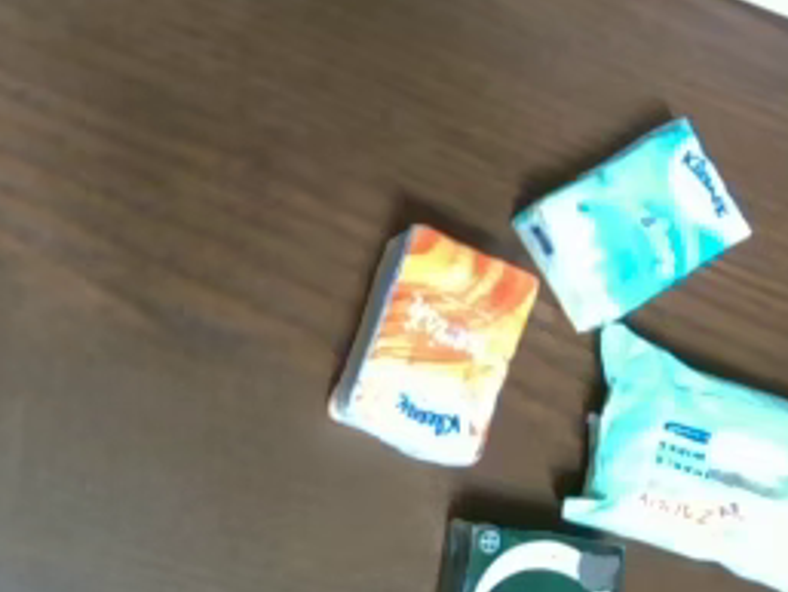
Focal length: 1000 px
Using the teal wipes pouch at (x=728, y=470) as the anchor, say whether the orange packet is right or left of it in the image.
Left.

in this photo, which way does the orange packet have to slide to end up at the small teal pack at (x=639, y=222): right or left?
Right.

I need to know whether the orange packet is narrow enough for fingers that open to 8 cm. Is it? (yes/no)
Yes.

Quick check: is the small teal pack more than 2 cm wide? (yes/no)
Yes.

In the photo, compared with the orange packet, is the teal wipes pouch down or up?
Down.

